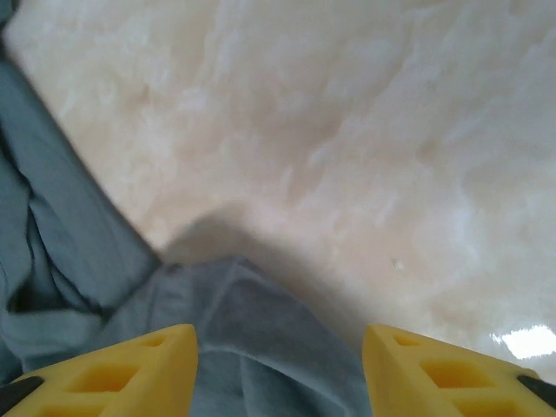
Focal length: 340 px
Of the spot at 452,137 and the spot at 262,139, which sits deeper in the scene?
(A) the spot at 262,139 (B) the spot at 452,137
(A)

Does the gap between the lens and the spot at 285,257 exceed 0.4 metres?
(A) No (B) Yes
(A)

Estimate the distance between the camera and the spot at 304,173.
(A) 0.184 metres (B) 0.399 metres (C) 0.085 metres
(A)

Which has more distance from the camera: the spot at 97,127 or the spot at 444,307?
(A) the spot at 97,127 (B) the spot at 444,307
(A)

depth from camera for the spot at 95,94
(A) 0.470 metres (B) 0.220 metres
(B)

